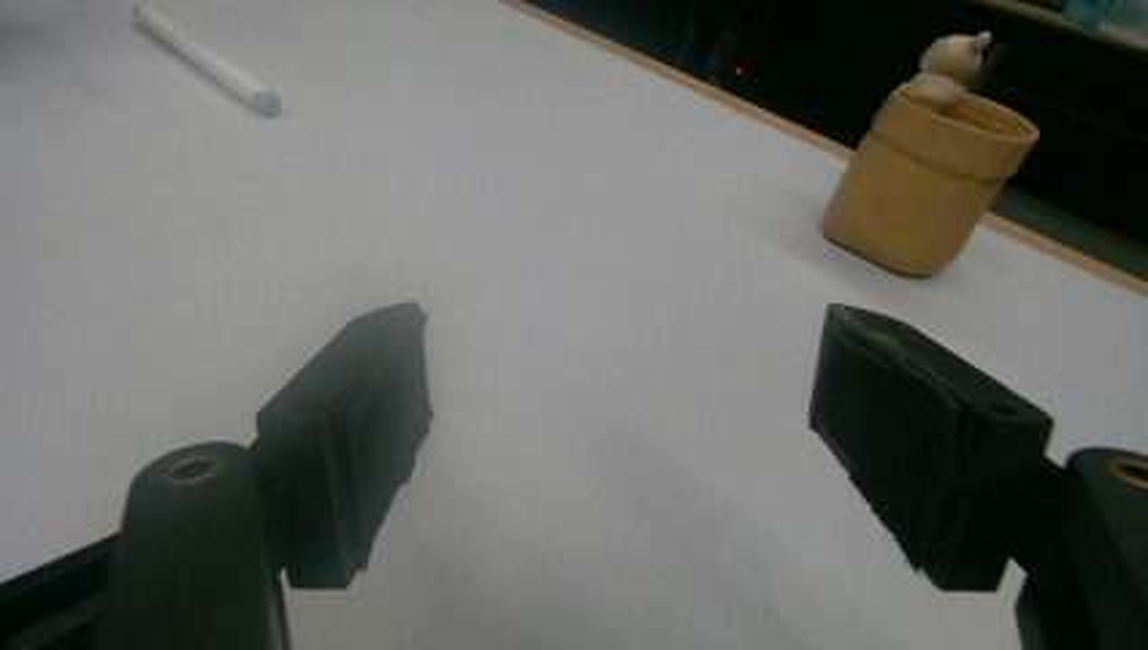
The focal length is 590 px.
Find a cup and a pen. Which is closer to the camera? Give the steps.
Cup: at (930, 182), depth ≈ 27.4 cm
Pen: at (209, 55), depth ≈ 32.0 cm
Depths: 27.4 < 32.0
Closer to the camera: cup
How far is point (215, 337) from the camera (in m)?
0.18
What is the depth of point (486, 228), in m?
0.26
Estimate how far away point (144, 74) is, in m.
0.31
